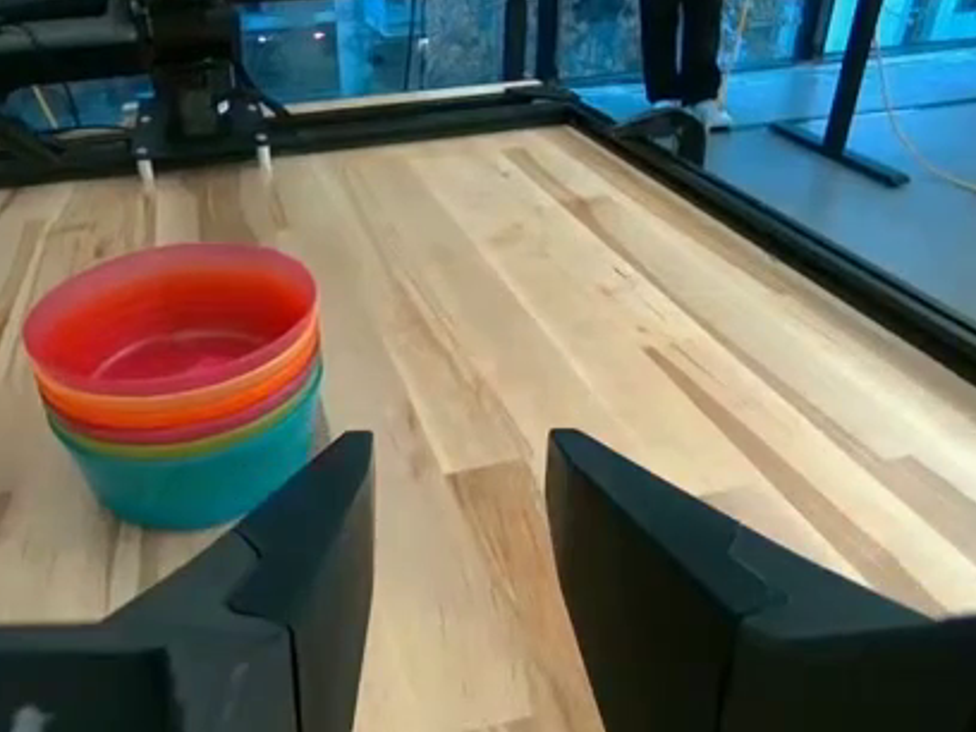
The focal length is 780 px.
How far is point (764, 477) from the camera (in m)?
0.344
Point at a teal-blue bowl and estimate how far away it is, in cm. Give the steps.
Pixel: (194, 493)
Opposite edges: (86, 481), (311, 447)
Apparent span = sqrt((311 - 86)^2 + (481 - 447)^2) = 228 px
True span: about 9.5 cm
Distance from the camera = focal length * true span / apparent span = 780 * 9.5 / 228 = 32.5 cm
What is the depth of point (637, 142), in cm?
69.9
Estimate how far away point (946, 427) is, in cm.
36.8
